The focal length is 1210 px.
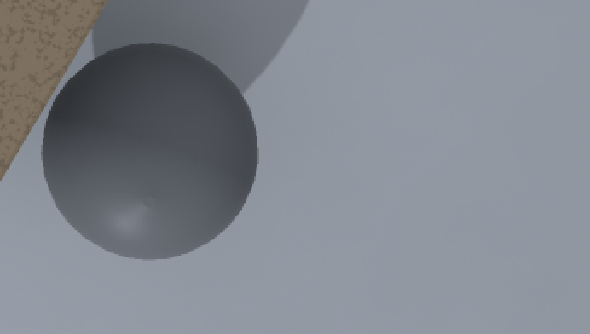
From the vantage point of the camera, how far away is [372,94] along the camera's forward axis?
0.854 ft

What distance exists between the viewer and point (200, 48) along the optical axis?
0.826ft

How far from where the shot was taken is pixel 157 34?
0.819ft

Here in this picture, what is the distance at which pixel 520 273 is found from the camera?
0.28 meters

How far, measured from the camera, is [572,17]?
0.26 m

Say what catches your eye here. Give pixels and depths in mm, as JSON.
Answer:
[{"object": "ball", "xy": [149, 150], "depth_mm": 216}]
